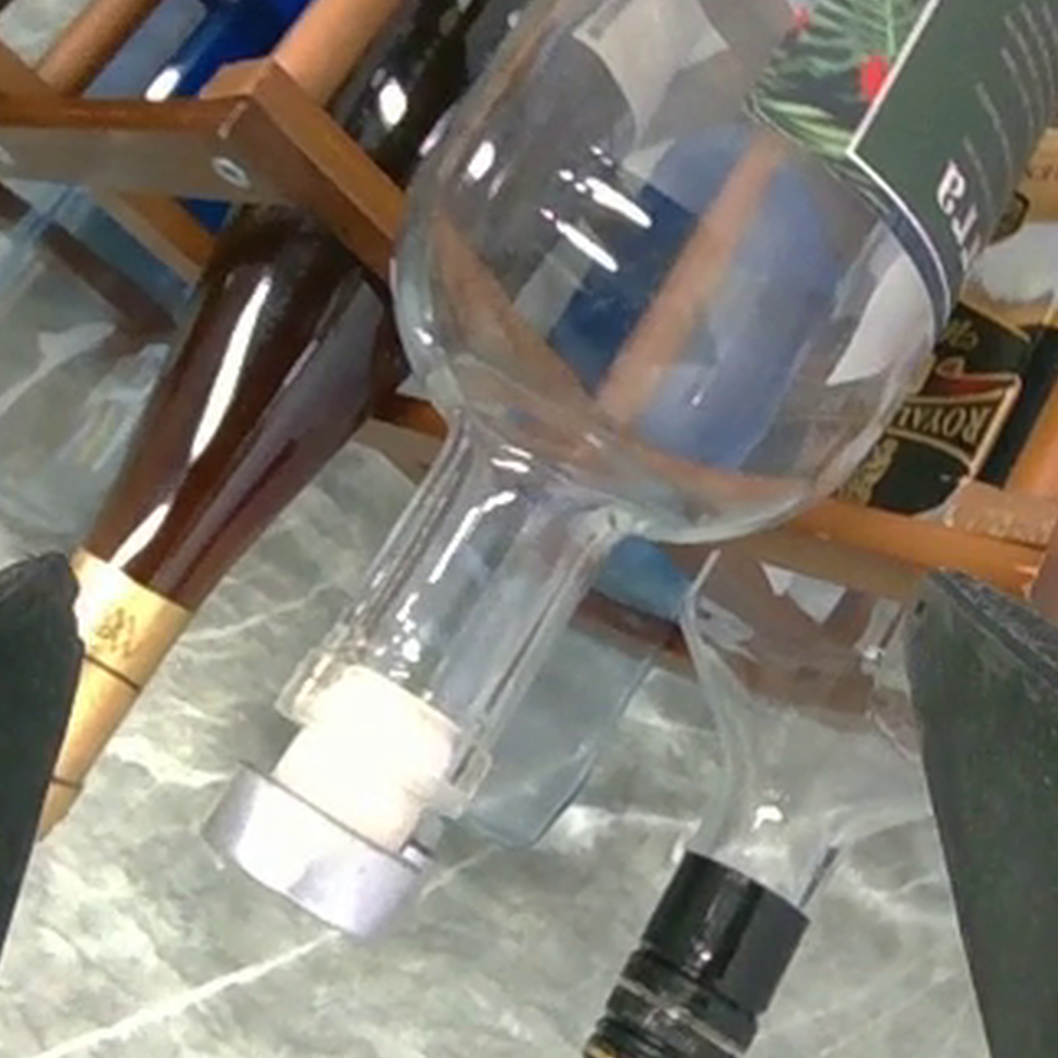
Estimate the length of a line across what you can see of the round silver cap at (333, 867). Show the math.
Actual span ≈ 3.1 cm
Opposite edges: (214, 813), (408, 902)
Apparent span = √((408 − 214)² + (902 − 813)²) = 213 px
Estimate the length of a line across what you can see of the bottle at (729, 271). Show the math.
Actual span ≈ 8.5 cm
Opposite edges: (474, 95), (905, 393)
Apparent span = √((905 − 474)² + (393 − 95)²) = 524 px
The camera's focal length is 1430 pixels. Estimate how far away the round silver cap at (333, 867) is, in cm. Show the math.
Distance = focal length × actual span ÷ apparent span = 1430 × 3.1 ÷ 213 = 20.8 cm
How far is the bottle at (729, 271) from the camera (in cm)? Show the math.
Distance = focal length × actual span ÷ apparent span = 1430 × 8.5 ÷ 524 = 23.2 cm
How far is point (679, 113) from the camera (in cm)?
21.9
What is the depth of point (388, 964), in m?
0.424
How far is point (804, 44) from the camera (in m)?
0.213
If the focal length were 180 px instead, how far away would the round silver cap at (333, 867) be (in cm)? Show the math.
Distance = focal length × actual span ÷ apparent span = 180 × 3.1 ÷ 213 = 2.6 cm
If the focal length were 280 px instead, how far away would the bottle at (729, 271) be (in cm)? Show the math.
Distance = focal length × actual span ÷ apparent span = 280 × 8.5 ÷ 524 = 4.5 cm
